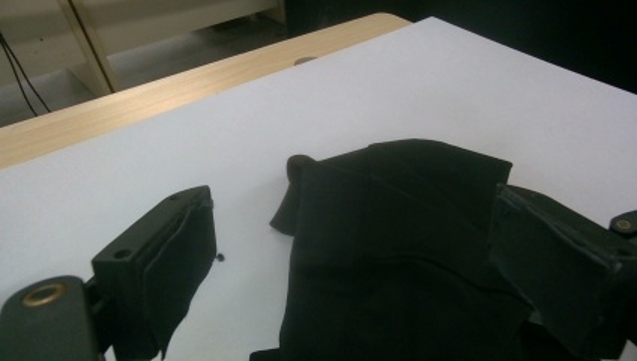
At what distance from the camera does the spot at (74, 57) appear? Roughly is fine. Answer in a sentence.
The spot at (74, 57) lies at roughly 46 inches from the camera.

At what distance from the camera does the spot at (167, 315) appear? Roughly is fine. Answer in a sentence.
The spot at (167, 315) lies at roughly 3 inches from the camera.

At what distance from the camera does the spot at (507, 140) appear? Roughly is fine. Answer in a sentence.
The spot at (507, 140) lies at roughly 13 inches from the camera.

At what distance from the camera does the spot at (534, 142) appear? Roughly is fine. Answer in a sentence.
The spot at (534, 142) lies at roughly 13 inches from the camera.

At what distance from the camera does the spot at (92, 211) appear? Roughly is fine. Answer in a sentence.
The spot at (92, 211) lies at roughly 9 inches from the camera.

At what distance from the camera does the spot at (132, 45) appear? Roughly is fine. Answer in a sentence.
The spot at (132, 45) lies at roughly 51 inches from the camera.

